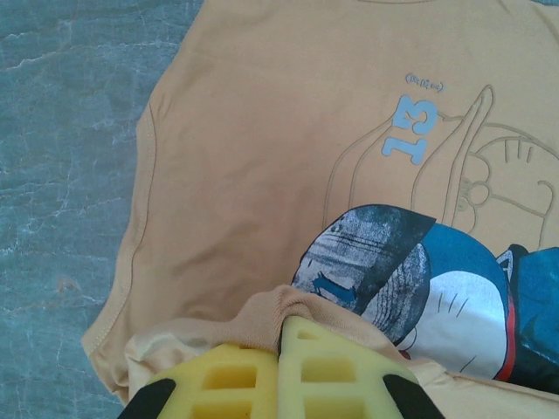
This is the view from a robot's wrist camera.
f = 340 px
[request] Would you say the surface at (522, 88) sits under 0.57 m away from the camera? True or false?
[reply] True.
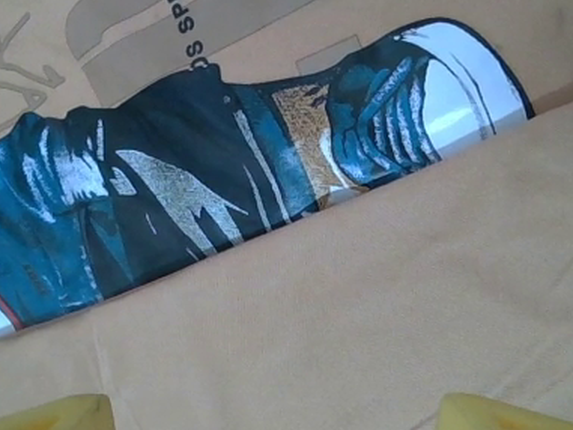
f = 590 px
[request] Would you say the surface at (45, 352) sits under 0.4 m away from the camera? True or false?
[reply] True.
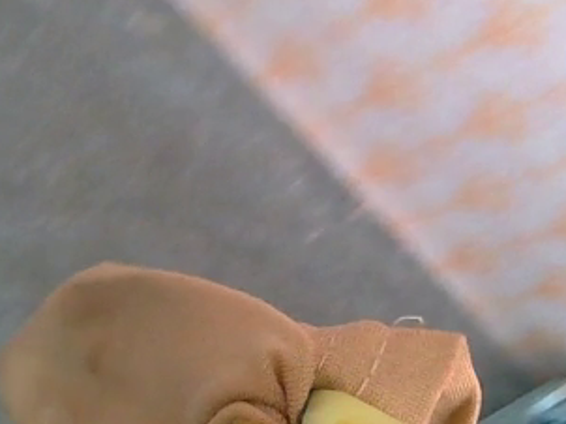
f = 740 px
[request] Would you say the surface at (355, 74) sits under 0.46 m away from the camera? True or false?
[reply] False.
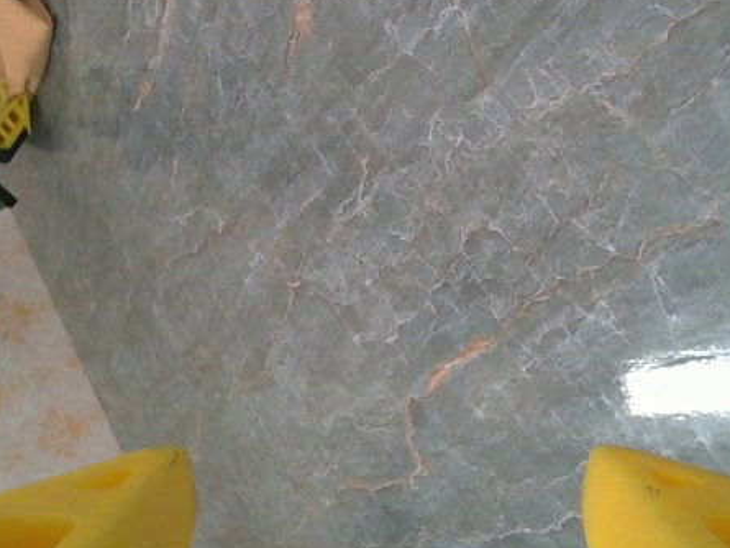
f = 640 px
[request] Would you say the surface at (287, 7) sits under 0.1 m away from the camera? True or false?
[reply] False.
